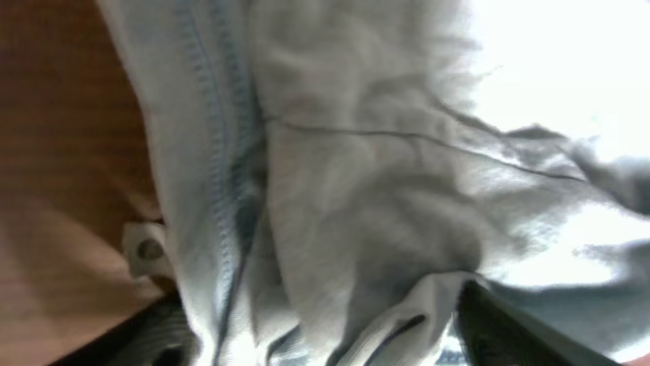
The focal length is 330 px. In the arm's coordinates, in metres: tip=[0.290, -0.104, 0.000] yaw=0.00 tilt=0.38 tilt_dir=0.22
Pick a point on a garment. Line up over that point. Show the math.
Garment: pixel (457, 118)
Going straight down, the gripper lands at: (324, 300)
Gap right in the image ≈ 0.044 m
Gap up in the image ≈ 0.049 m
Image right, in the arm's axes = (cos(yaw), sin(yaw)) = (cos(0.00), sin(0.00)) = (1.000, 0.000)
Image up, in the arm's axes = (-sin(yaw), cos(yaw)) = (0.000, 1.000)
Move = gap right × image right + gap up × image up = 0.044 × (1.000, 0.000) + 0.049 × (0.000, 1.000) = (0.044, 0.049) m
New position = tip + move = (0.290, -0.104) + (0.044, 0.049) = (0.334, -0.055) m
Length of the move = √(0.044² + 0.049²) = 0.066 m
Lined up already (within 0.02 m)? 0.066 ≥ 0.02, so no
